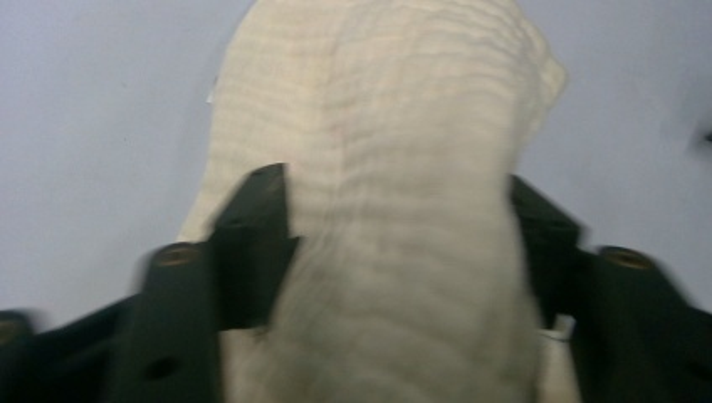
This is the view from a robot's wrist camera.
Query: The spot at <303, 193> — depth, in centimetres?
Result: about 12.9cm
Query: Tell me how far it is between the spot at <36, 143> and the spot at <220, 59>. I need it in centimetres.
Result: about 7.7cm
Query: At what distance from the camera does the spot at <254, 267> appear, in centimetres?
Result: about 7.9cm
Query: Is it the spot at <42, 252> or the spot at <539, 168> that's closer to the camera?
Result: the spot at <42, 252>
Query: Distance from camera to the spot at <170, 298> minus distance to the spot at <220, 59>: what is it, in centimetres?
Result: about -9.0cm
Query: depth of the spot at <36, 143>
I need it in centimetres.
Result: about 14.0cm
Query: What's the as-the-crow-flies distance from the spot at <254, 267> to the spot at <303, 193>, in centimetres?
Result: about 5.2cm
